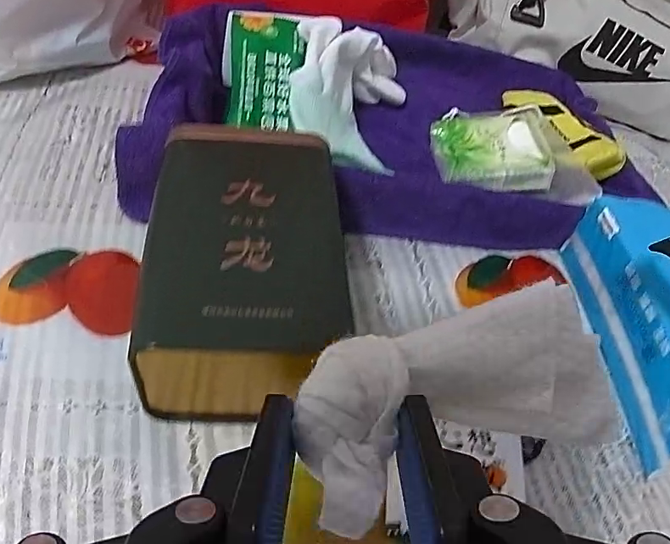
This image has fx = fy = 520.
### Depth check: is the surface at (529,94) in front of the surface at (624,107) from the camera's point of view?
Yes

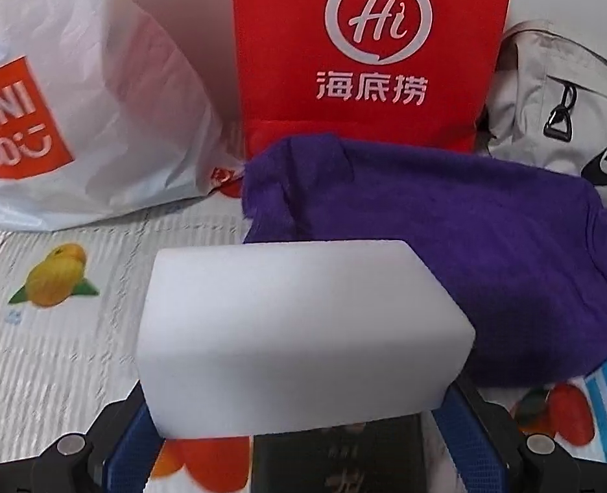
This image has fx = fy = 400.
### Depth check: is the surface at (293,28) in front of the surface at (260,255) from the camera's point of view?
No

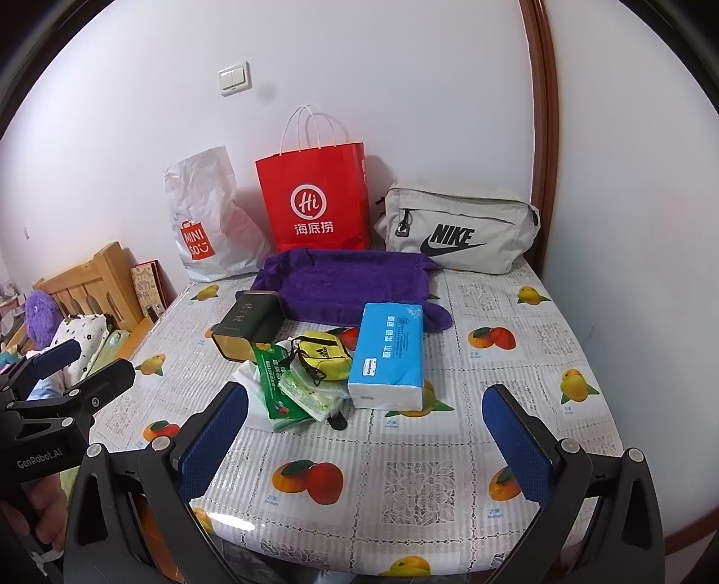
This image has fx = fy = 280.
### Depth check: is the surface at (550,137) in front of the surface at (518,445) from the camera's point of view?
No

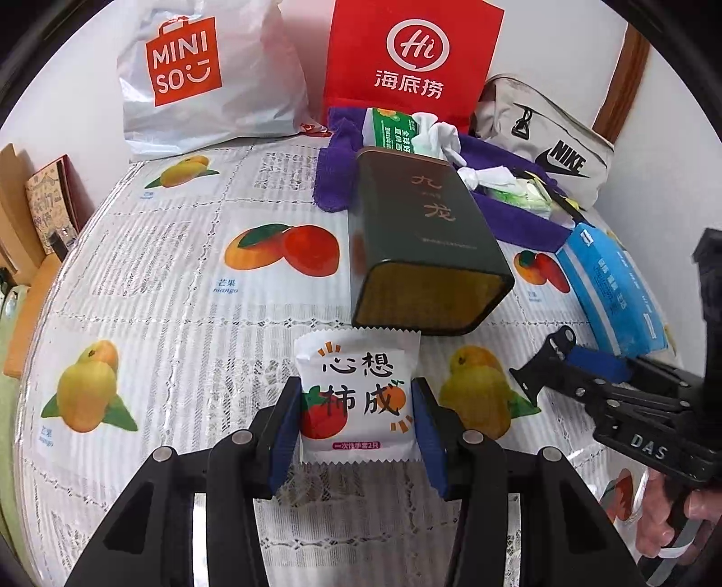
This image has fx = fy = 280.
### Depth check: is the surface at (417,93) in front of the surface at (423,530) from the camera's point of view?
No

